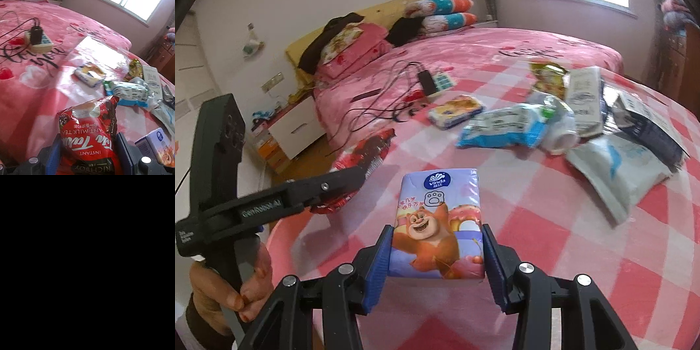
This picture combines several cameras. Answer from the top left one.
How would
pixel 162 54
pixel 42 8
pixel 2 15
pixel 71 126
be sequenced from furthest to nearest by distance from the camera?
pixel 162 54, pixel 42 8, pixel 2 15, pixel 71 126

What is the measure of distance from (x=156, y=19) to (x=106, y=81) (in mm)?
2612

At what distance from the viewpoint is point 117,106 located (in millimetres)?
242

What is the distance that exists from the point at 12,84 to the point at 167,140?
0.343 meters

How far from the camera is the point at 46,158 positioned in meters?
0.071

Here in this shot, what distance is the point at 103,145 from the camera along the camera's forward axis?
0.093 metres

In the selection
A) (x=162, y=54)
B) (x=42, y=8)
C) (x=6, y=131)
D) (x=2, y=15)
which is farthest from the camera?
(x=162, y=54)

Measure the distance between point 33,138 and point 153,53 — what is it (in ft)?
8.463

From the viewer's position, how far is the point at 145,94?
24.6cm

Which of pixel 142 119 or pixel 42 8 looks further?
pixel 42 8

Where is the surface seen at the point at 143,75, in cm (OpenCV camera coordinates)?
(16.7, -4.0, 35.0)

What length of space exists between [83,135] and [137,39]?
2.728 metres

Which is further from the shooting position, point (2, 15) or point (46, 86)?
point (2, 15)

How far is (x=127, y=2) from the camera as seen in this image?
2.170 m

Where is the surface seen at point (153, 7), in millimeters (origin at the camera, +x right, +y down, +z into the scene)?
(1357, -1766, 1989)

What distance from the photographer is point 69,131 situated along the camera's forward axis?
0.103 metres

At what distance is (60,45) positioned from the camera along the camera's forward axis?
1.847 feet

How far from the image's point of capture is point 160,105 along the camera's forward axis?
286mm

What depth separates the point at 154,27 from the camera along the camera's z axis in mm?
2126

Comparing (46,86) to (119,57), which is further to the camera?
(119,57)

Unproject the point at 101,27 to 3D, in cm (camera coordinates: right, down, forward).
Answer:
(15.0, -70.0, 134.2)

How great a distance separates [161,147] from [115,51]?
0.443 m

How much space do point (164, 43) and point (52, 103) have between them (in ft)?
7.586
